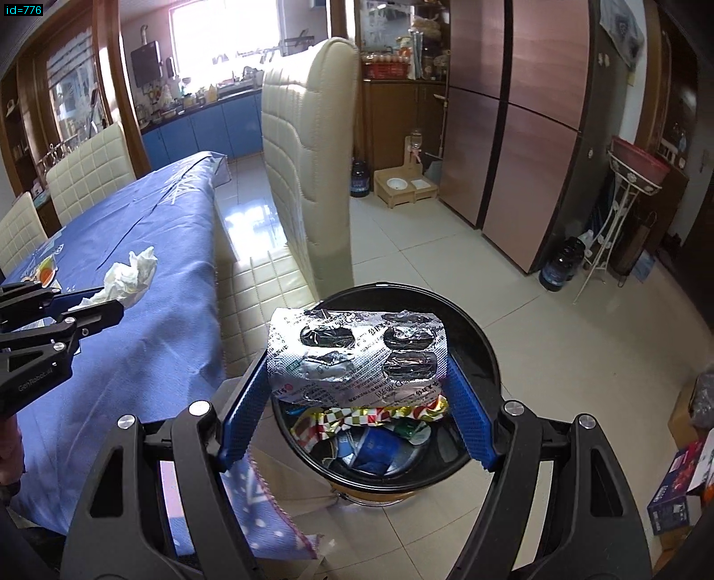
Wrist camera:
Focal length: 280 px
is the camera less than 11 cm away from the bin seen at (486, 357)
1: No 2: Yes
1
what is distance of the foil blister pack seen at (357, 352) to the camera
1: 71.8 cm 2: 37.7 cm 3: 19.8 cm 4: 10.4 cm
4
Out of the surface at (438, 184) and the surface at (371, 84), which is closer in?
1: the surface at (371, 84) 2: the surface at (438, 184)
1
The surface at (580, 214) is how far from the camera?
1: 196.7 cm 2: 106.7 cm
2
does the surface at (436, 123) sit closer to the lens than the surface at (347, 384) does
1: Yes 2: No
2
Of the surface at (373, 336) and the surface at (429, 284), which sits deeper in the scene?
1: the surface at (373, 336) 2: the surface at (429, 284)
2
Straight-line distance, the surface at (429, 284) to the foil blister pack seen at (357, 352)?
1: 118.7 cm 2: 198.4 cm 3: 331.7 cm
1
